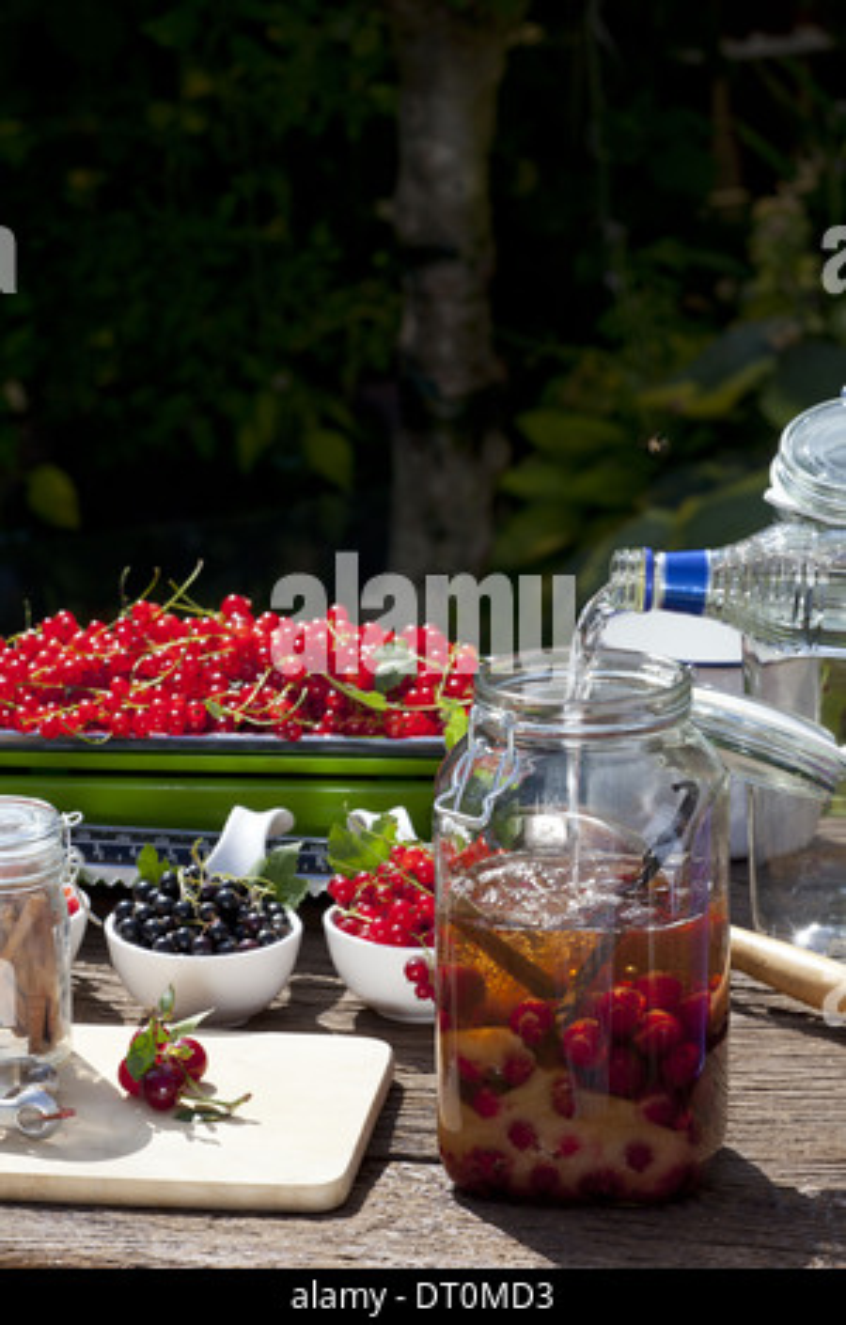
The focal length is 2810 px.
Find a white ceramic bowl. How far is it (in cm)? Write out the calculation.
Pixel: (207, 976)
Edges: (117, 971), (289, 976)
Span in the image = √((289 − 117)² + (976 − 971)²) = 172 px
Physical span ≈ 8.8 cm
Depth = focal length × physical span / span in the image = 2810 × 8.8 / 172 = 143.8 cm
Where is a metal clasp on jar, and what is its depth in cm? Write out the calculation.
Pixel: (466, 771)
Edges: (458, 821), (511, 717)
Span in the image = √((511 − 458)² + (821 − 717)²) = 117 px
Physical span ≈ 5.4 cm
Depth = focal length × physical span / span in the image = 2810 × 5.4 / 117 = 129.7 cm
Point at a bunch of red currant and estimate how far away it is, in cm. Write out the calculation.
Pixel: (393, 906)
Edges: (376, 866), (430, 996)
Span in the image = √((430 − 376)² + (996 − 866)²) = 141 px
Physical span ≈ 7.3 cm
Depth = focal length × physical span / span in the image = 2810 × 7.3 / 141 = 145.5 cm
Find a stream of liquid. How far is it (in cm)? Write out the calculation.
Pixel: (579, 697)
Edges: (571, 880), (593, 596)
Span in the image = √((593 − 571)² + (880 − 596)²) = 285 px
Physical span ≈ 13.6 cm
Depth = focal length × physical span / span in the image = 2810 × 13.6 / 285 = 134.1 cm
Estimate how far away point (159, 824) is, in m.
1.637
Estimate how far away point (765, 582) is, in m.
1.426
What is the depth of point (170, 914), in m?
1.465
